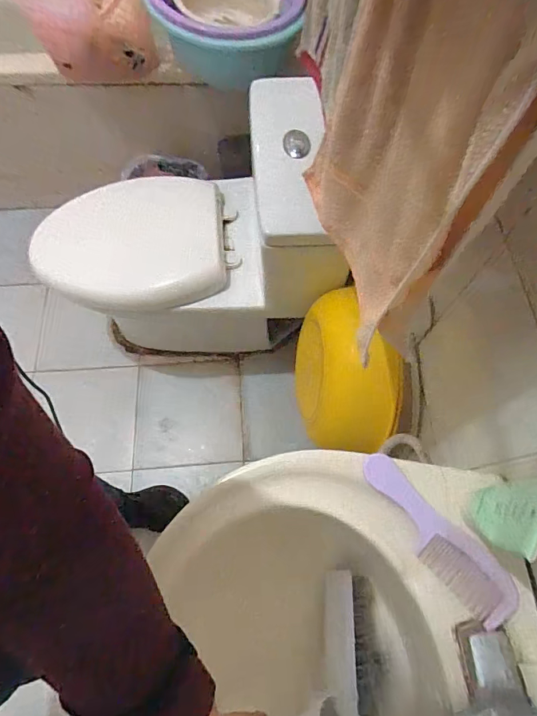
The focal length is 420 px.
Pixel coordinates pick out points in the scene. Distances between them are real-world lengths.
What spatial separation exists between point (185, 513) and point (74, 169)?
129.8 centimetres

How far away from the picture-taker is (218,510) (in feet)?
1.51

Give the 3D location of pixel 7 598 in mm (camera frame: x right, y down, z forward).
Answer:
(-167, 153, 285)

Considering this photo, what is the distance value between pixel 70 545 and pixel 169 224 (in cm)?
82.6

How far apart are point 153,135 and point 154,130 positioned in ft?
0.06

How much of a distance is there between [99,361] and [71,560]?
1054 mm

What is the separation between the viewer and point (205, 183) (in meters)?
1.01

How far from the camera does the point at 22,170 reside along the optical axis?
135.3 centimetres

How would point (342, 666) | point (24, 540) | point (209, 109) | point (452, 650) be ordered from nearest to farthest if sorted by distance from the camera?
point (24, 540) → point (452, 650) → point (342, 666) → point (209, 109)

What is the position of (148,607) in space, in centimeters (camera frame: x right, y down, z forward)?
(-8.8, 18.3, 32.2)

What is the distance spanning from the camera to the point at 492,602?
1.317ft

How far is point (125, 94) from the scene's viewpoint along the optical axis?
1098mm

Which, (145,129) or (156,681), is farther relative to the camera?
(145,129)

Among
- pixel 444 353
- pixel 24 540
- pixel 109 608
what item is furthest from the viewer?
pixel 444 353

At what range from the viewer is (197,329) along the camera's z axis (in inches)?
51.88

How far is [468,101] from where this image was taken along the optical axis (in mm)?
219

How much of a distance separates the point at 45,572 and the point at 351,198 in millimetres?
447

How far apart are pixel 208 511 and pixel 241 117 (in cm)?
106.9

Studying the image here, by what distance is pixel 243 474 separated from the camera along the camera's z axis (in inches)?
18.15

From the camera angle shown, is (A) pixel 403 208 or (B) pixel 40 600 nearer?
(B) pixel 40 600

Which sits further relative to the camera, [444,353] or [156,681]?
[444,353]

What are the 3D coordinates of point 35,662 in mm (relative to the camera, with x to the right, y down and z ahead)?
(-151, 197, 289)

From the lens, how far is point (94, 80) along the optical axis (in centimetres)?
107.7
